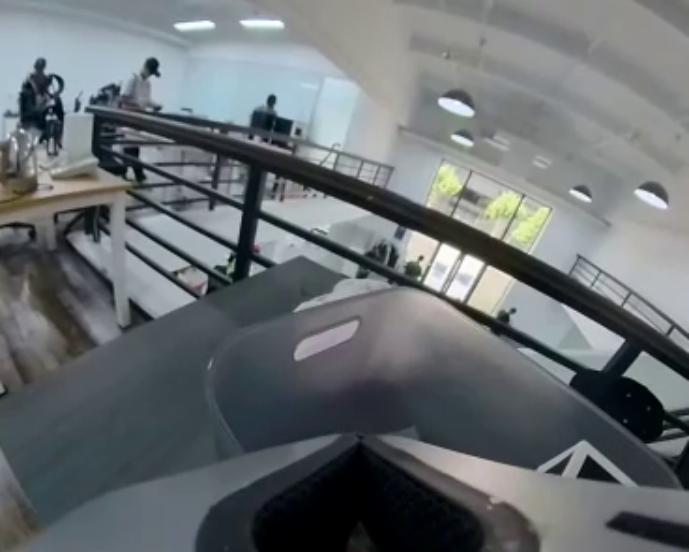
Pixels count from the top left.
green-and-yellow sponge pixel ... Not in the image
closest between the spot at (118, 246) and the basket @ (409, 377) ... The basket @ (409, 377)
